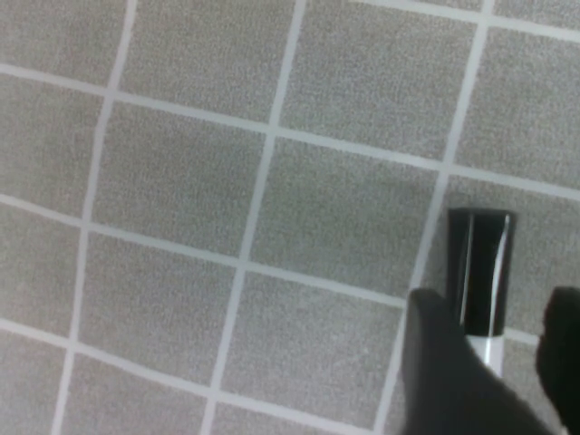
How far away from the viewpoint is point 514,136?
147mm

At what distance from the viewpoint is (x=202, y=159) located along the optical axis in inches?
6.44

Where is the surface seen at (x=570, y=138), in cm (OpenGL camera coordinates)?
(7.5, 2.2, -14.5)

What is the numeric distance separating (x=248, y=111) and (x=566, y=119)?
0.086m

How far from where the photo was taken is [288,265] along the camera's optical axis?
16.1 cm

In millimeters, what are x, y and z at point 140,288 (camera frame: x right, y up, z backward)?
(-44, -20, -170)

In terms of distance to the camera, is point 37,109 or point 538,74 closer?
point 538,74

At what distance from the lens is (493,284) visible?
0.139m

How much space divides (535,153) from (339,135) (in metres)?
0.052

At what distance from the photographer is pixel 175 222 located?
0.167 meters

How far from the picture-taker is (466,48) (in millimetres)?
148

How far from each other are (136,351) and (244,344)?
1.38 inches

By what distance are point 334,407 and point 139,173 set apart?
0.091m

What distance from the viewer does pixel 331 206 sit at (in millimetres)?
158

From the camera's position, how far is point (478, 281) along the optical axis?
0.140 meters

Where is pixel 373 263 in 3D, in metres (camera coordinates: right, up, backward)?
(0.026, -0.011, -0.156)

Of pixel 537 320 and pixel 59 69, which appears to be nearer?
pixel 537 320

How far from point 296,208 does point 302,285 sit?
23 millimetres

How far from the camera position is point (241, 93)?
160 millimetres
